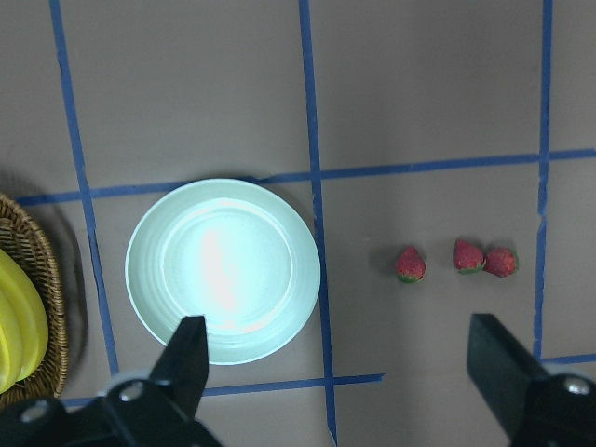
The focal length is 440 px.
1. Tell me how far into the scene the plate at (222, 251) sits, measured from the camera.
45.7 cm
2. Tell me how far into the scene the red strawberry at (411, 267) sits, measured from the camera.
44.3 cm
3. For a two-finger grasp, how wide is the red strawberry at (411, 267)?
2.9 cm
